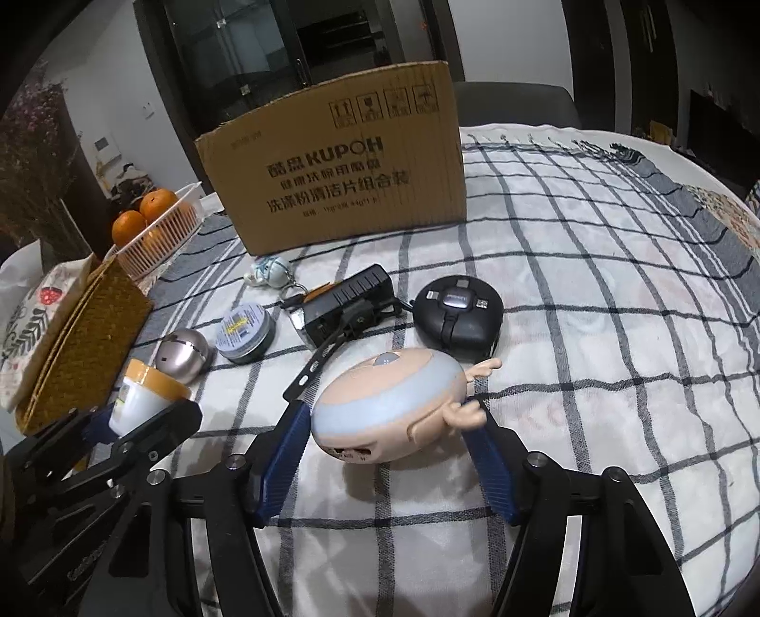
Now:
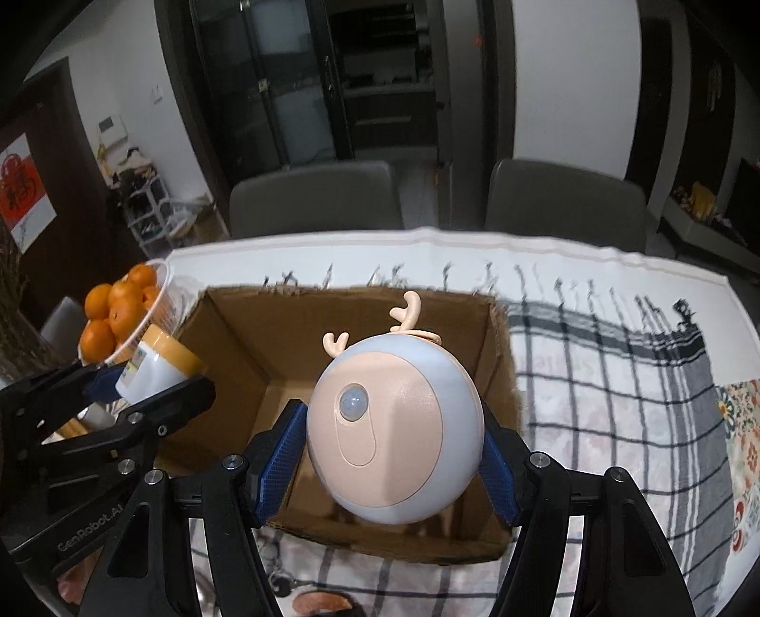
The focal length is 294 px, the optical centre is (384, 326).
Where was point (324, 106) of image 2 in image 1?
hidden
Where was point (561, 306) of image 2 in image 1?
[507, 142]
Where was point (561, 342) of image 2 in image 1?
[510, 152]
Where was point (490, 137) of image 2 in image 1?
hidden
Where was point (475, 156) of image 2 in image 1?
hidden
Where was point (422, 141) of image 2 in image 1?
hidden
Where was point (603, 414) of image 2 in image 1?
[558, 173]
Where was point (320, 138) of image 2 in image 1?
hidden
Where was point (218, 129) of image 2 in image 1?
hidden
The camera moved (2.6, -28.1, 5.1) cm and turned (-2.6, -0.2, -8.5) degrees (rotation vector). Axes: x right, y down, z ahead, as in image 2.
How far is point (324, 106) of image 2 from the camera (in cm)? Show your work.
Same point in image 1: hidden, so can't triangulate
Depth by eye ≈ 105.6 cm
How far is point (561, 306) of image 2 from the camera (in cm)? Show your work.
Same point in image 1: (507, 142)
Lens distortion: too large to triangulate
Depth by eye ≈ 34.7 cm
